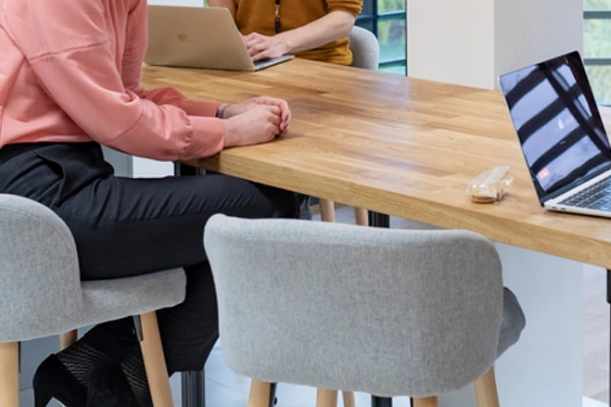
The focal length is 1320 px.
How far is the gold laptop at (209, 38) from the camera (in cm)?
305.7
